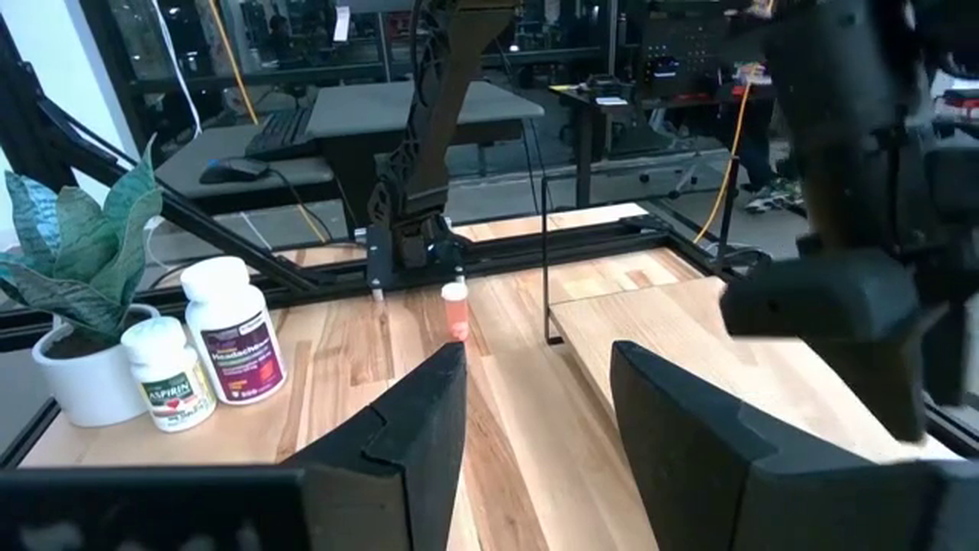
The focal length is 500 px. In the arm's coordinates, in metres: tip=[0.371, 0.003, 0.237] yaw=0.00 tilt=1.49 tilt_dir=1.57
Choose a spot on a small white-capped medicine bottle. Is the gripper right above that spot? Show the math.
Small white-capped medicine bottle: pixel (230, 322)
Where the gripper would land: below the picture
Offset right in the picture ≈ -0.250 m
Offset up in the picture ≈ 0.276 m
Picture right, in the arm's axes = (cos(yaw), sin(yaw)) = (cos(0.00), sin(0.00)) = (1.000, 0.000)
Picture up, in the arm's axes = (-sin(yaw), cos(yaw)) = (0.000, 1.000)
Move = offset right × picture right + offset up × picture up = -0.250 × (1.000, 0.000) + 0.276 × (0.000, 1.000) = (-0.250, 0.276) m
New position = tip + move = (0.371, 0.003) + (-0.250, 0.276) = (0.121, 0.279) m
Length of the move = √((-0.250)² + 0.276²) = 0.372 m
Lined up (within 0.02 m)? 0.372 ≥ 0.02, so no
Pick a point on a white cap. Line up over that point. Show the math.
White cap: pixel (216, 276)
Where the gripper would land: below the picture
Offset right in the picture ≈ -0.259 m
Offset up in the picture ≈ 0.291 m
Picture right, in the arm's axes = (cos(yaw), sin(yaw)) = (cos(0.00), sin(0.00)) = (1.000, 0.000)
Picture up, in the arm's axes = (-sin(yaw), cos(yaw)) = (0.000, 1.000)
Move = offset right × picture right + offset up × picture up = -0.259 × (1.000, 0.000) + 0.291 × (0.000, 1.000) = (-0.259, 0.291) m
New position = tip + move = (0.371, 0.003) + (-0.259, 0.291) = (0.112, 0.294) m
Length of the move = √((-0.259)² + 0.291²) = 0.390 m
Lined up before moving (within 0.02 m)? 0.390 ≥ 0.02, so no
